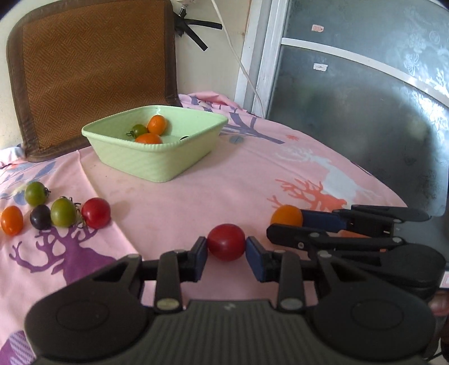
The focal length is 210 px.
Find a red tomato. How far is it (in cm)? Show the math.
Location: (226, 241)
Endpoints: (226, 223), (226, 261)
Apparent size = 261 - 223 = 38 px
Physical size ≈ 2.7 cm
Depth = focal length × physical size / apparent size = 210 × 2.7 / 38 = 14.9 cm
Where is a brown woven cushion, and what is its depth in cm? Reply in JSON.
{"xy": [89, 70], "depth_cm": 29.6}
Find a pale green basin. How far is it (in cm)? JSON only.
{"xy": [157, 165], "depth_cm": 21.0}
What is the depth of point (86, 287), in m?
0.06
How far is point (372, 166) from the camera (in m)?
0.46
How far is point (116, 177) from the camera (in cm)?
23.0
